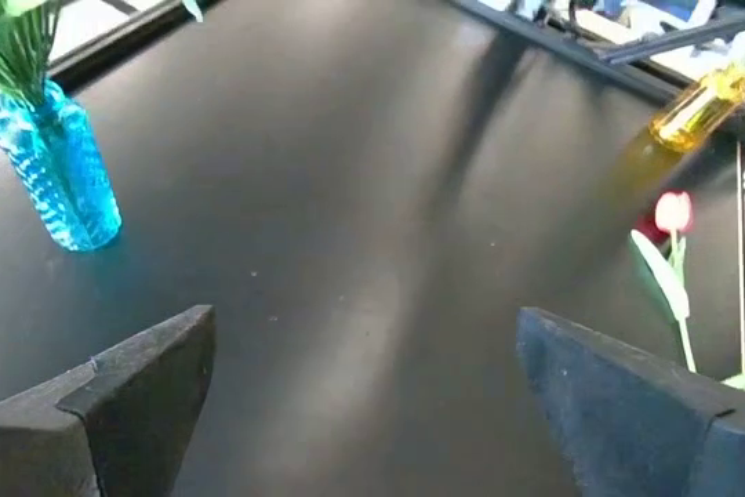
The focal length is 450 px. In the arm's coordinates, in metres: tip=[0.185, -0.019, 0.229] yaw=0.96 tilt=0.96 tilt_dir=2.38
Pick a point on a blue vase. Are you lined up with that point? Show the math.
Blue vase: at (61, 164)
Where the gripper would land, going straight down: (278, 472)
Offset right in the picture ≈ -0.162 m
Offset up in the picture ≈ 0.166 m
Picture right, in the arm's axes = (cos(yaw), sin(yaw)) = (cos(0.96), sin(0.96)) = (0.574, 0.819)
Picture up, in the arm's axes = (-sin(yaw), cos(yaw)) = (-0.819, 0.574)
Move = offset right · picture right + offset up · picture up = -0.162 · (0.574, 0.819) + 0.166 · (-0.819, 0.574) = (-0.229, -0.037) m
New position = tip + move = (0.185, -0.019) + (-0.229, -0.037) = (-0.044, -0.056) m
Distance to move = √((-0.229)² + (-0.037)²) = 0.232 m
Lined up (within 0.02 m)? 0.232 ≥ 0.02, so no
